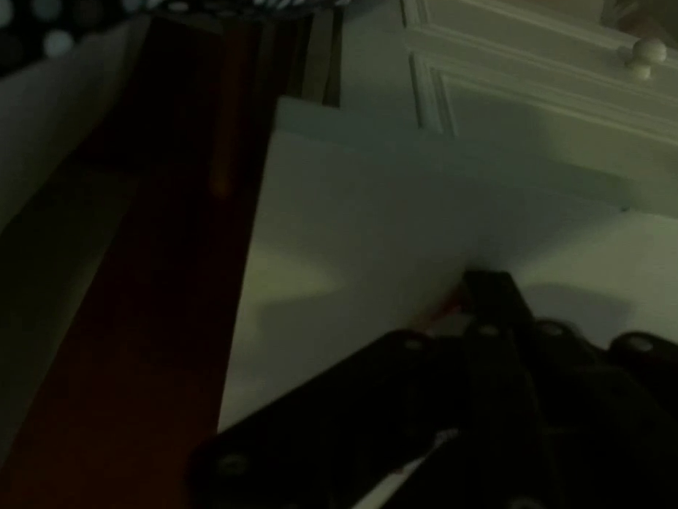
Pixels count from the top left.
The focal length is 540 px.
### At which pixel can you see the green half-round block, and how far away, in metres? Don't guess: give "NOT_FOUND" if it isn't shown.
NOT_FOUND

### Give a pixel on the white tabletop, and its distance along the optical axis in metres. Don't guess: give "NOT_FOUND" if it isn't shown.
<332, 208>, 0.151 m

